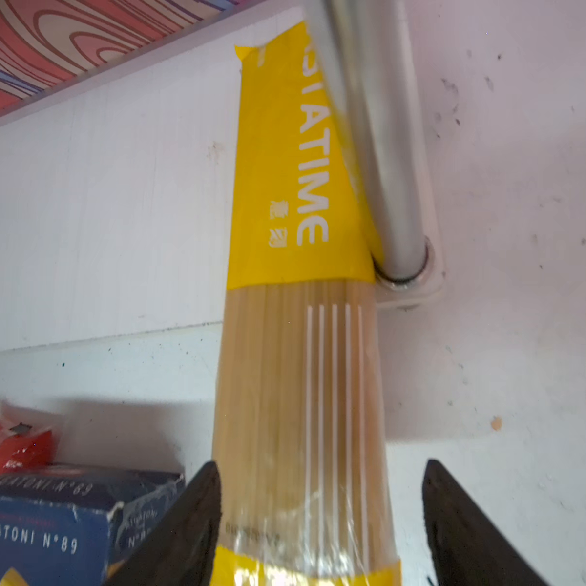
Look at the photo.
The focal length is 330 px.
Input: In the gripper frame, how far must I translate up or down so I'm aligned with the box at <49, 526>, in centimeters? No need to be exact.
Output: down by 12
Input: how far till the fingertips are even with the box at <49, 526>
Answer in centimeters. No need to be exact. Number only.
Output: 6
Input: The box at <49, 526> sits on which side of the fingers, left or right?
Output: left
